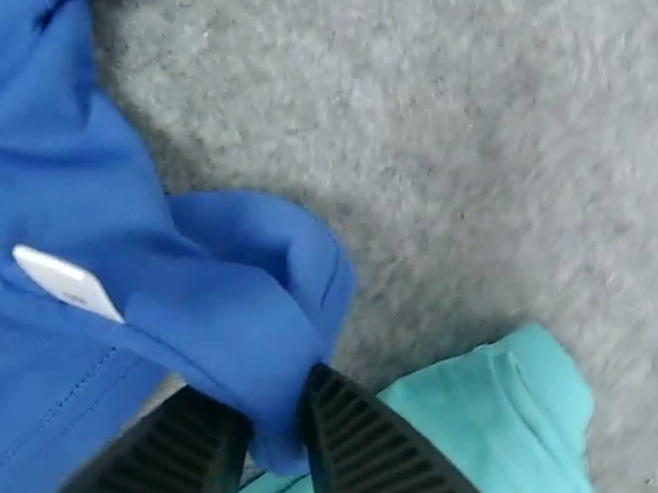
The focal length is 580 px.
Where along the depth axis is the spot at pixel 390,34, counting from the camera? Measure in inches. Spell it out.
Answer:
seven inches
What distance separates the spot at pixel 649,128 from the camera? Measure in inches. Spell it out.
Answer:
nine inches
Given the spot at pixel 78,382 and the spot at pixel 347,439, return the one closer to the camera.
Answer:
the spot at pixel 347,439
Let me check the distance from the spot at pixel 649,128 to the spot at pixel 184,92. Measure in inches. Spell it out.
Answer:
seven inches
Has the spot at pixel 184,92 got more than 5 inches of space between it and the camera?
Answer:
yes
how far away is the spot at pixel 317,362 from the camera in this shot
Measure in inches. Spell it out.
Answer:
five inches
